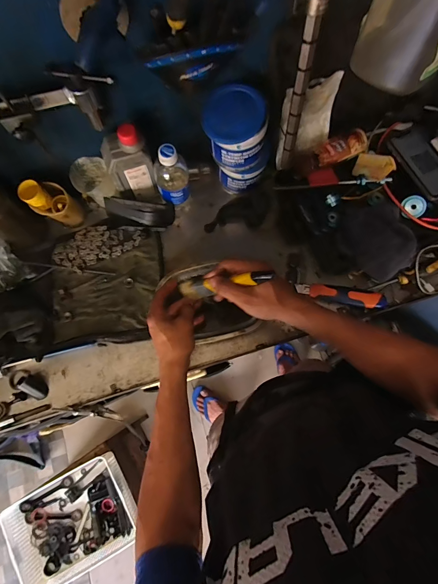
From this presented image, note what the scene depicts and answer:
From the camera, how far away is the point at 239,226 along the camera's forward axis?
0.655 meters

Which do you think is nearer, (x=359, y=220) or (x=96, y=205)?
(x=359, y=220)

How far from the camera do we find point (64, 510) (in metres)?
0.926

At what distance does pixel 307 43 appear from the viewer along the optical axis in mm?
410

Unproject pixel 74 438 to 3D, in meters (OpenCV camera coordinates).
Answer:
(-0.650, 0.656, 1.382)

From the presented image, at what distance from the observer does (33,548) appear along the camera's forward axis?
89.1 centimetres

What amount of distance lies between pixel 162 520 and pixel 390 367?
1.119 feet

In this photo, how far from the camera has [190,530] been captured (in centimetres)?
37.4

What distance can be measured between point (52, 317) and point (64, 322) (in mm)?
32

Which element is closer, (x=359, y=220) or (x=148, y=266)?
(x=359, y=220)

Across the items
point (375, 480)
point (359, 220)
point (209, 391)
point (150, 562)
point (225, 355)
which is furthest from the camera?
point (209, 391)

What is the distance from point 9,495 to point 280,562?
160.0cm

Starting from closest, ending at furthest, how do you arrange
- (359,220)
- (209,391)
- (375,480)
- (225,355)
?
(375,480)
(359,220)
(225,355)
(209,391)

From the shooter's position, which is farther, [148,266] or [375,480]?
[148,266]

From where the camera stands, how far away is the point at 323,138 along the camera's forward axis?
23.86 inches

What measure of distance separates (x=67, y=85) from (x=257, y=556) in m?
0.558

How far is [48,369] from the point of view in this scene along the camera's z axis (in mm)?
591

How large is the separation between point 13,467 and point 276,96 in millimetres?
1667

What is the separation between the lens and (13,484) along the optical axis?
131.7 cm

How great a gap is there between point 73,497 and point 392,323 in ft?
3.957

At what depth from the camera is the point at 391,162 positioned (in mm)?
573

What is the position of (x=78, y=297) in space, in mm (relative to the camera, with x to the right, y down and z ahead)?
(-280, 12, 615)

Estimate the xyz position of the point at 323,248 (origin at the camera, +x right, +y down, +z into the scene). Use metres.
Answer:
(0.200, -0.084, 0.591)
